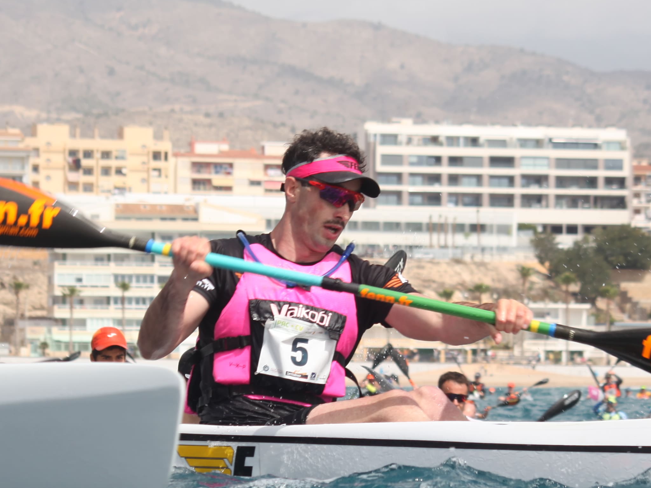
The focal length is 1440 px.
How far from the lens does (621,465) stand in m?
6.59

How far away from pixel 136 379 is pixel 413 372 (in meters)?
58.1

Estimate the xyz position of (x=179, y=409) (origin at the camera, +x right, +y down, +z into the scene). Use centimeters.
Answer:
(-46, 53, 460)

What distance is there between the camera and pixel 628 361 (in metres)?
6.58

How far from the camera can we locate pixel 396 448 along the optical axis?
6.68 m

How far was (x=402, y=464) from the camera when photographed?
6655mm

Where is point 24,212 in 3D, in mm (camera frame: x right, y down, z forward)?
(-1244, -125, 6060)

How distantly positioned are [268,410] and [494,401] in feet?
76.9

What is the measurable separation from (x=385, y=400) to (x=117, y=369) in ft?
8.20

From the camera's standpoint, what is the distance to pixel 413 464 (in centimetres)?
667

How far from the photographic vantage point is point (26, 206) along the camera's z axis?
608 centimetres

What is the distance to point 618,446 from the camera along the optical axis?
662 cm

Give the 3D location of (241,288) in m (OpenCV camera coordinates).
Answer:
(-0.38, 0.21, 6.59)

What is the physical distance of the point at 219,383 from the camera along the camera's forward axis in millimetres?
6919

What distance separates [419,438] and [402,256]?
2.89 ft

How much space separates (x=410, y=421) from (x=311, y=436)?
503mm

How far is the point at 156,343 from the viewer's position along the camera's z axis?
20.2ft

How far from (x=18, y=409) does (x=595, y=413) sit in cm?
2146
